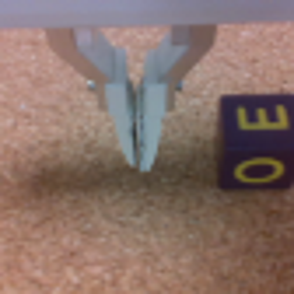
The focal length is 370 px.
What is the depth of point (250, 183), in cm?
17.9
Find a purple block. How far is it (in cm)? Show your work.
Pixel: (264, 141)
Opposite edges: (255, 96), (255, 187)
Apparent size = 187 - 96 = 91 px
Real size ≈ 4.3 cm
Distance = focal length × real size / apparent size = 370 × 4.3 / 91 = 17.5 cm
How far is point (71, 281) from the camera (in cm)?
16.4
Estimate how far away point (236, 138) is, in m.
0.163
